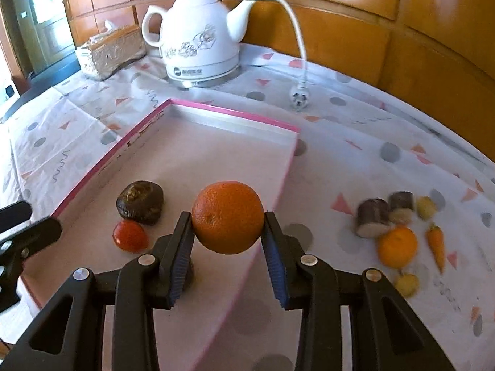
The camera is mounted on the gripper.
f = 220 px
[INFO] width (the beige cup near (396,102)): no beige cup in view
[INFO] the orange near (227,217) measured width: 35 mm
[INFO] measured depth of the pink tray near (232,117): 276 mm
